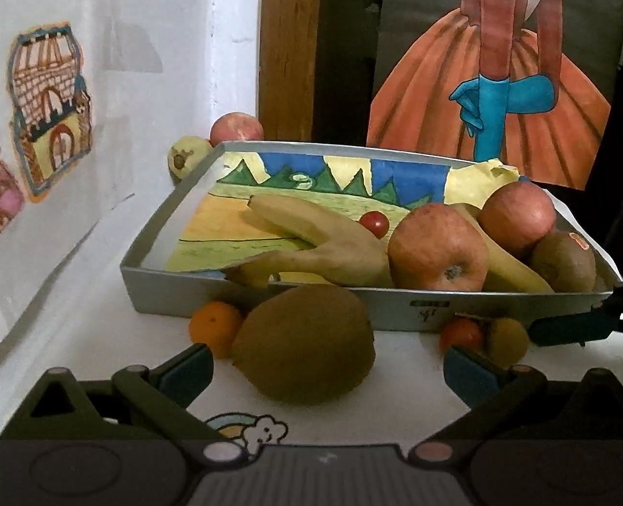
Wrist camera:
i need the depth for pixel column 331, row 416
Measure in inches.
about 6.3 inches
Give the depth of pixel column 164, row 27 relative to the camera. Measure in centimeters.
about 28.7 centimeters
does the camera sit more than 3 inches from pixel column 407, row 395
yes
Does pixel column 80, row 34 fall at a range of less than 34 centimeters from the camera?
yes
